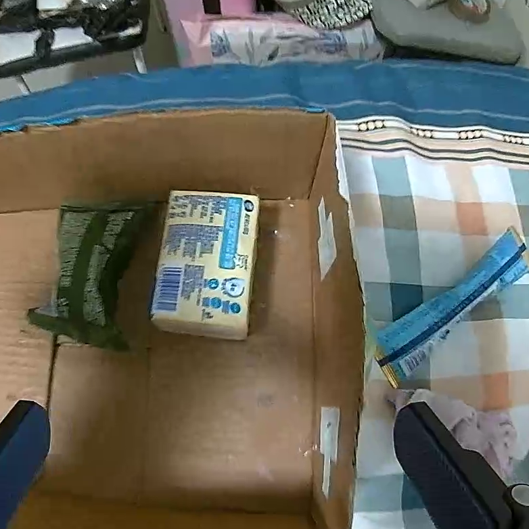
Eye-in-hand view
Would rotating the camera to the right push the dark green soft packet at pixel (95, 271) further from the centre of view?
yes
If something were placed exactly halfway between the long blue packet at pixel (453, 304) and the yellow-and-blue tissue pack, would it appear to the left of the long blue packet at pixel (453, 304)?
yes
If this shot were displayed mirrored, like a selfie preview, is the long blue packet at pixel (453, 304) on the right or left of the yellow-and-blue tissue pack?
left
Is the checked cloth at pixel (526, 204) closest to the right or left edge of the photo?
right
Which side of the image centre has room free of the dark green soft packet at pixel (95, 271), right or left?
right
